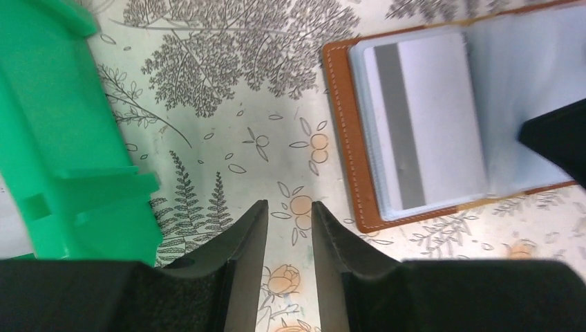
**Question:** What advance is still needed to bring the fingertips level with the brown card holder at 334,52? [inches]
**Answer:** 2.7 in

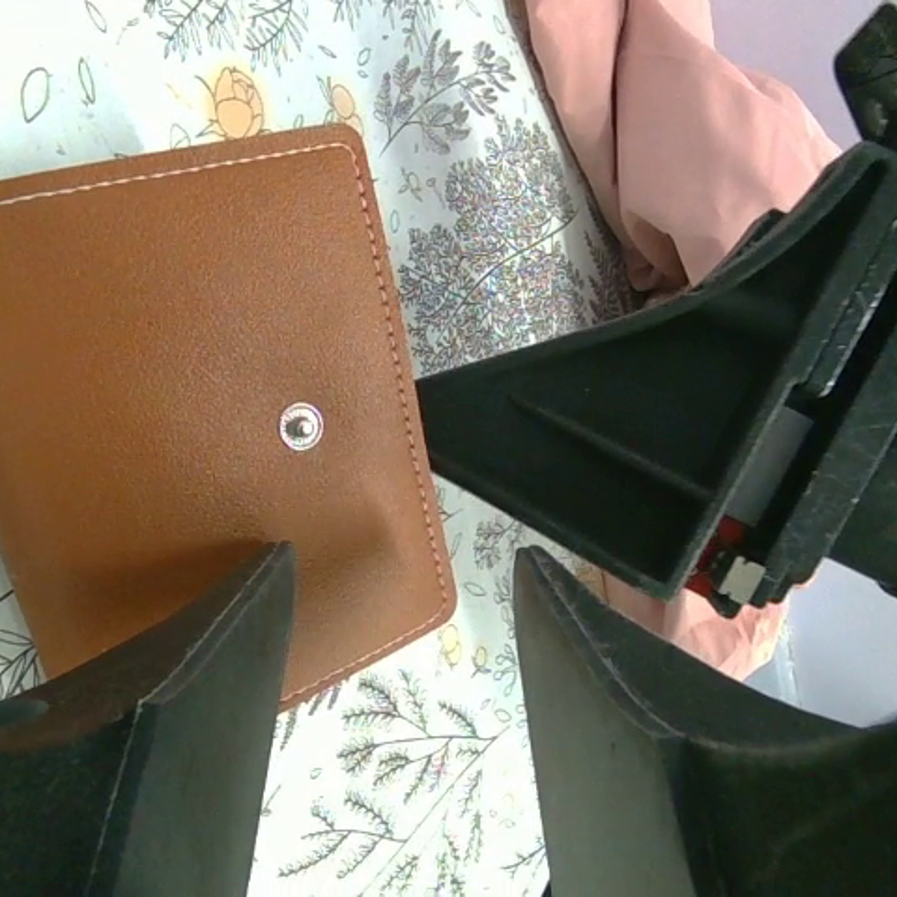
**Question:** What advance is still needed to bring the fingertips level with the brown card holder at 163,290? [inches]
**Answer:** 1.0 in

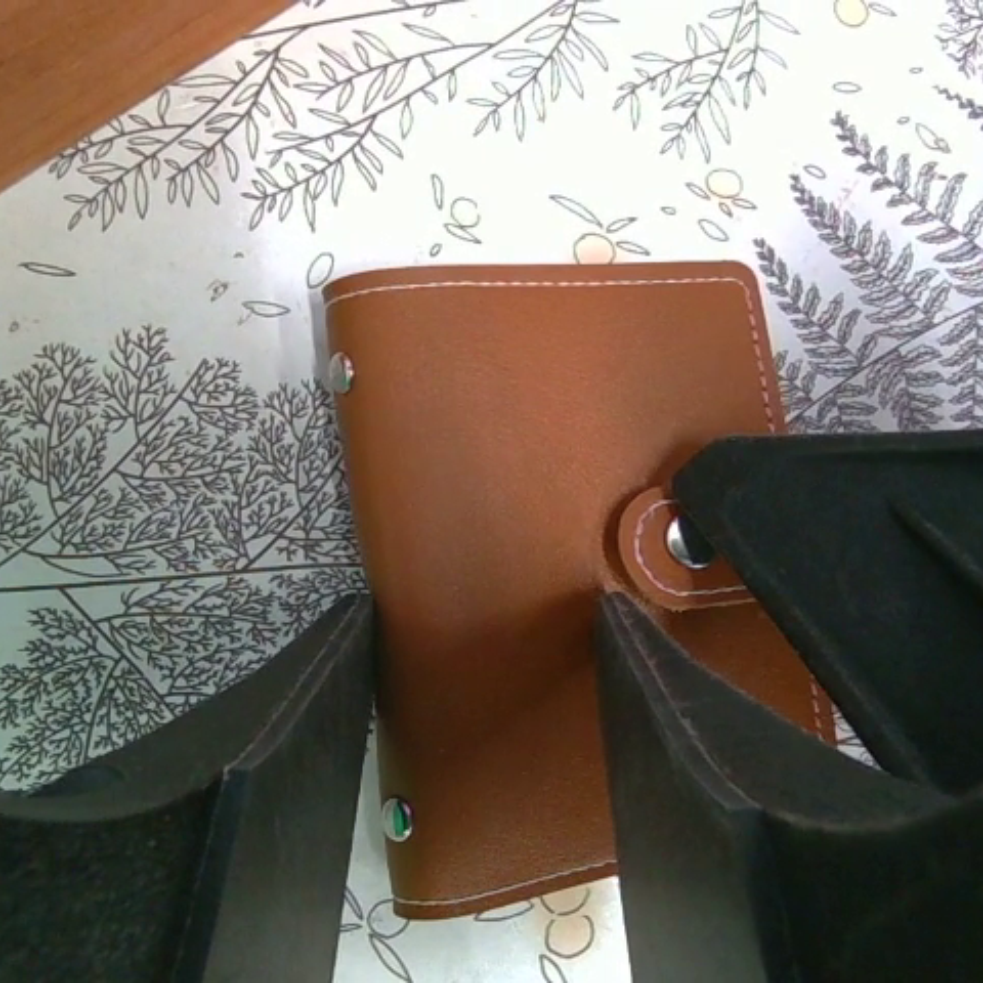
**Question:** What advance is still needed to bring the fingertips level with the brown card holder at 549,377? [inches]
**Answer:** 1.2 in

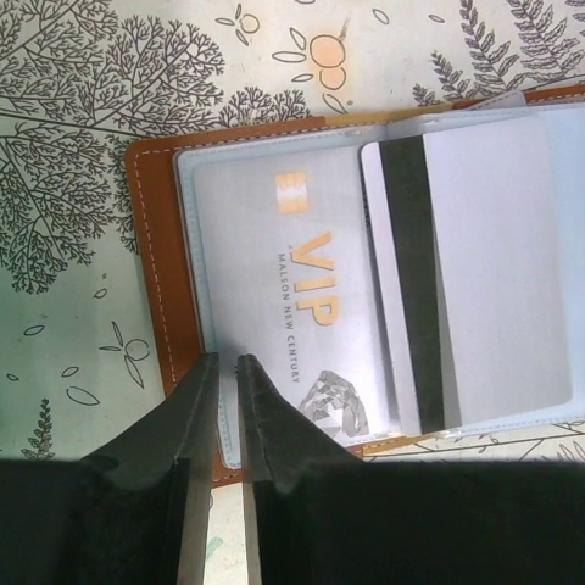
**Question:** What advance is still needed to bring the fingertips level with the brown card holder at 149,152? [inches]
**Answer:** 1.7 in

